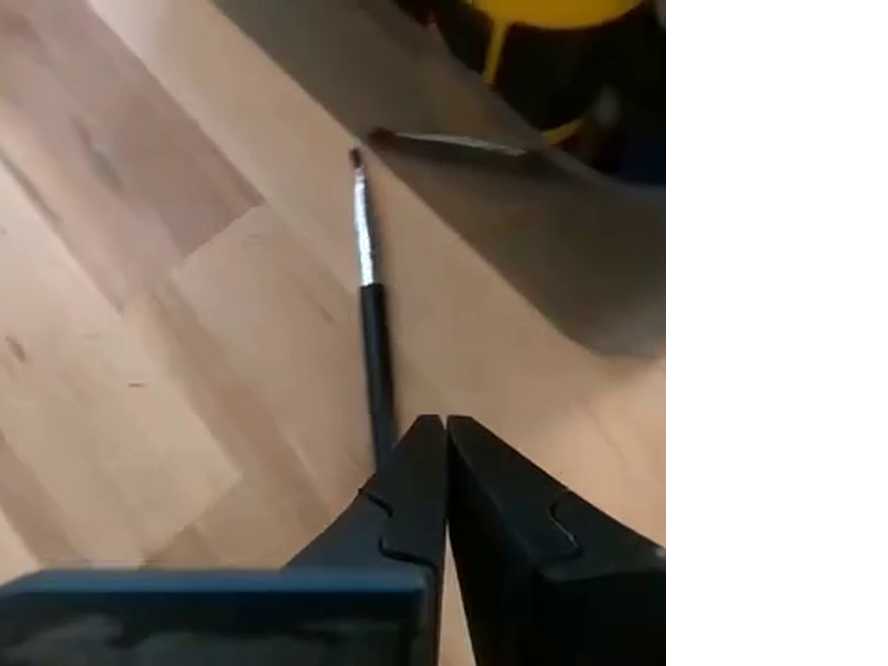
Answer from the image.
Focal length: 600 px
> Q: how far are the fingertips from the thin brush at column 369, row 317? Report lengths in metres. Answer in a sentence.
Distance is 0.040m.
